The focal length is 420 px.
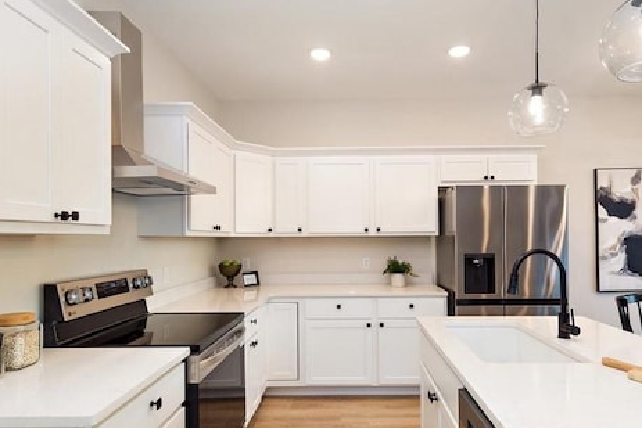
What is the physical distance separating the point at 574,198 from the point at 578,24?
6.40 ft

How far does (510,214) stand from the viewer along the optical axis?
10.9 ft

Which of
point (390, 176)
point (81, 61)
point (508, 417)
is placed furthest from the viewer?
point (390, 176)

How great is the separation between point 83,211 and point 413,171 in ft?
9.40

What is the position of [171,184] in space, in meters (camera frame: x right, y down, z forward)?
(-0.82, -0.16, 2.35)

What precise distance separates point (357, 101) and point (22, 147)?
3368 mm

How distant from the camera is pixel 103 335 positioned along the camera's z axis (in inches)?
80.6

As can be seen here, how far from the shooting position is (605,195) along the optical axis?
4.04 meters

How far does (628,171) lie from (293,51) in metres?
3.51

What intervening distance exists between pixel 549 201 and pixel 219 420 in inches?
115

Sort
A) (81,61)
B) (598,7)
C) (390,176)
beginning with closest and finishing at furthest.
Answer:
(81,61)
(598,7)
(390,176)

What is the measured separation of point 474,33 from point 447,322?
203 cm

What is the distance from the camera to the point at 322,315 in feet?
11.8

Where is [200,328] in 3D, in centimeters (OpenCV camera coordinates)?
(-62, 60, 217)

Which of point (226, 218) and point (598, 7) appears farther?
point (226, 218)

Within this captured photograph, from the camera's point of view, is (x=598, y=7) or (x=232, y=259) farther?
(x=232, y=259)

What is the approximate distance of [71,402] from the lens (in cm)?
120

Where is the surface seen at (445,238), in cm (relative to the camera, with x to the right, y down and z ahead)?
(114, 23, 369)

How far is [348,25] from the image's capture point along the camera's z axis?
111 inches

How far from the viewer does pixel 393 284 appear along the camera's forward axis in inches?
157

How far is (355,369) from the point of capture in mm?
3555

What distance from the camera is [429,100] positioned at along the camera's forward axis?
14.0 ft

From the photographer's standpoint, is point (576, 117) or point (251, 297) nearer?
point (251, 297)
